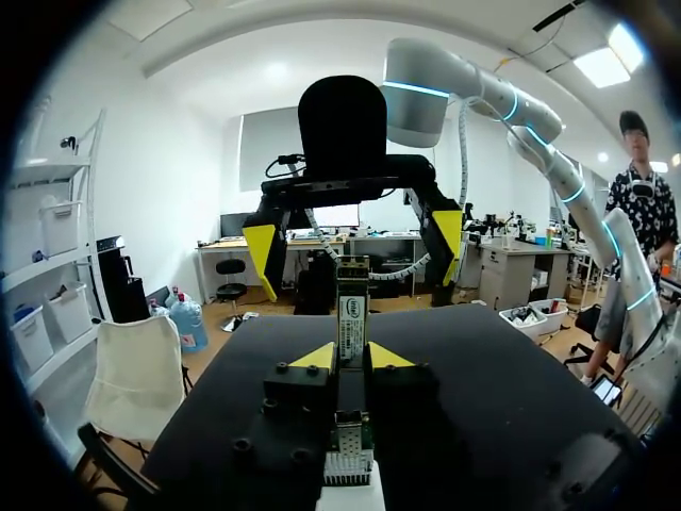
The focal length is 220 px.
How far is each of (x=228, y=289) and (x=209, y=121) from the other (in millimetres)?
2285

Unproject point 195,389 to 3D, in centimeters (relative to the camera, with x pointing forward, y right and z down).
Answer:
(26.8, -26.7, 22.2)

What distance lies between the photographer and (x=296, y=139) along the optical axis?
263.2 cm

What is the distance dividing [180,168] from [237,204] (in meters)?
1.065

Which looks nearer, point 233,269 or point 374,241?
point 233,269

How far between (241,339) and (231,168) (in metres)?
3.047

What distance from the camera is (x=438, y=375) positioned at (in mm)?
327

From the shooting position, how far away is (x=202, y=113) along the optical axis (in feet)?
6.406

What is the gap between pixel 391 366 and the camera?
0.279 feet

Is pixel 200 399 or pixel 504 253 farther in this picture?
pixel 504 253

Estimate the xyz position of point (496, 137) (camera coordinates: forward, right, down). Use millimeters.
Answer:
(2490, 2215, -1860)

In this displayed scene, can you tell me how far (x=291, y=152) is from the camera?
2.667 metres

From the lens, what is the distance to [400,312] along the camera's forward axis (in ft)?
1.893

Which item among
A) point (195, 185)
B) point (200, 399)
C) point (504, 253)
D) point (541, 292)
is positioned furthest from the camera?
point (195, 185)

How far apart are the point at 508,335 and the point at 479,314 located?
0.123 m

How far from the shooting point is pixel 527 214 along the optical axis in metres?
2.330

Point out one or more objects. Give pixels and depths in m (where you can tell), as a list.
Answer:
- network port [348, 461]
- optical module [351, 309]: 0.105 m

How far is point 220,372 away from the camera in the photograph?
0.327 metres
